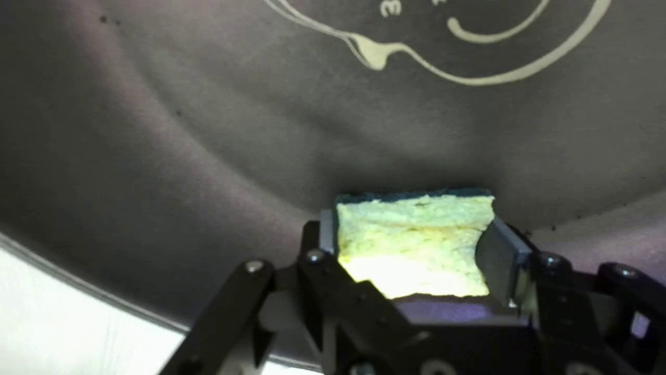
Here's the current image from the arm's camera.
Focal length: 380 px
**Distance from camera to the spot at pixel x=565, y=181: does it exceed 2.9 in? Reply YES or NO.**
YES

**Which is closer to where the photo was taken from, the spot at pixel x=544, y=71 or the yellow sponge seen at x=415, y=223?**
spot at pixel x=544, y=71

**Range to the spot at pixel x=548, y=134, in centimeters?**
13.7

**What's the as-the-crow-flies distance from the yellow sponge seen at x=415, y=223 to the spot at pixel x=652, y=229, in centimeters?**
8.7

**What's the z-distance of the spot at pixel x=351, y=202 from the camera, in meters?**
0.153

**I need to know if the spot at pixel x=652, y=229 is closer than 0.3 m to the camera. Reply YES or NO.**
YES

